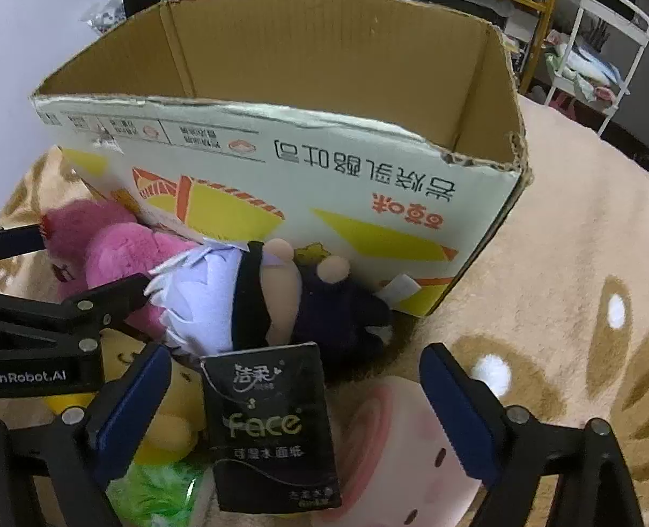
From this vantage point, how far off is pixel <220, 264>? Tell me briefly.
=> In camera coordinates, pixel <220, 264> has a depth of 131 millimeters.
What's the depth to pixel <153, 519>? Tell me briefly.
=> The depth of pixel <153, 519> is 107 millimeters.
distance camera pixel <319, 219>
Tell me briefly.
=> In camera coordinates, pixel <319, 219> has a depth of 129 millimeters.
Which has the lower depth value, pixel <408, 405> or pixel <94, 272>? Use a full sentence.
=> When pixel <408, 405> and pixel <94, 272> are compared by distance to the camera, the closer is pixel <408, 405>.
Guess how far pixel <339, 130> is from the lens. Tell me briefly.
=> The distance from the camera to pixel <339, 130> is 86 millimeters.
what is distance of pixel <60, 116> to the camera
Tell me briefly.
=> The distance from the camera to pixel <60, 116> is 118 millimeters.
